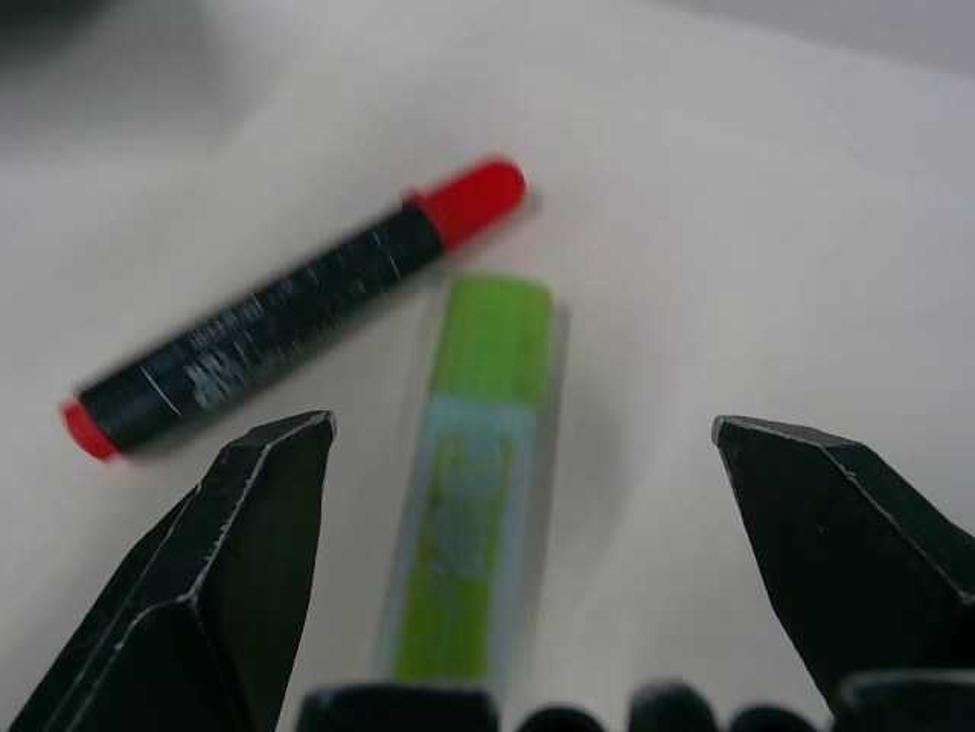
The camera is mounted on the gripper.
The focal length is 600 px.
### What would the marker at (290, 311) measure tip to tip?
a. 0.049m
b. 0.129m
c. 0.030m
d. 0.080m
b

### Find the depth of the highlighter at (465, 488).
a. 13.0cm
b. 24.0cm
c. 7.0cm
a

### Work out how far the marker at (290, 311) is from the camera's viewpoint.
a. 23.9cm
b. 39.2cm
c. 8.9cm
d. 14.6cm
d

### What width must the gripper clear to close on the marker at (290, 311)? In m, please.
0.020m

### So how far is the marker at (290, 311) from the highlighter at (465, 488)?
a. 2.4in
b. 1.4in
a

